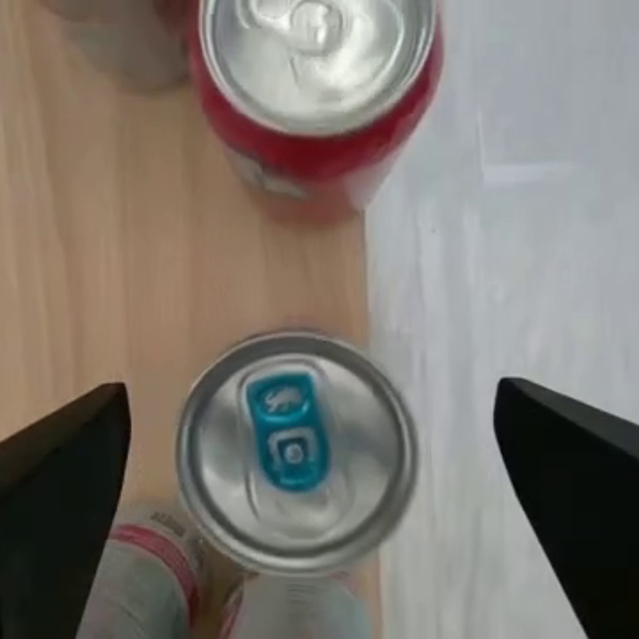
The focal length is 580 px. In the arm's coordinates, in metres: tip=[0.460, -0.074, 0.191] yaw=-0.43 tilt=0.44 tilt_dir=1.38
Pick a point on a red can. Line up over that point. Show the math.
Red can: at (316, 70)
Where the gripper would land: (314, 412)
Error right in the picture ≈ 0.002 m
Error up in the picture ≈ 0.076 m
Picture right, in the arm's axes = (cos(yaw), sin(yaw)) = (cos(-0.43), sin(-0.43)) = (0.909, -0.417)
Picture up, in the arm's axes = (-sin(yaw), cos(yaw)) = (0.417, 0.909)
Move = error right × picture right + error up × picture up = 0.002 × (0.909, -0.417) + 0.076 × (0.417, 0.909) = (0.034, 0.068) m
New position = tip + move = (0.460, -0.074) + (0.034, 0.068) = (0.494, -0.006) m
Length of the move = √(0.034² + 0.068²) = 0.076 m
Lined up before moving (within 0.02 m)? 0.076 ≥ 0.02, so no
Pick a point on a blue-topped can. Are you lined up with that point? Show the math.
Blue-topped can: at (297, 437)
Where the gripper would land: (314, 412)
Error right in the picture ≈ -0.003 m
Error up in the picture ≈ -0.005 m
Picture right, in the arm's axes = (cos(yaw), sin(yaw)) = (cos(-0.43), sin(-0.43)) = (0.909, -0.417)
Picture up, in the arm's axes = (-sin(yaw), cos(yaw)) = (0.417, 0.909)
Move = error right × picture right + error up × picture up = -0.003 × (0.909, -0.417) + (-0.005) × (0.417, 0.909) = (-0.005, -0.003) m
New position = tip + move = (0.460, -0.074) + (-0.005, -0.003) = (0.455, -0.077) m
Length of the move = √((-0.005)² + (-0.003)²) = 0.006 m
Lined up (within 0.02 m)? 0.006 < 0.02, so yes
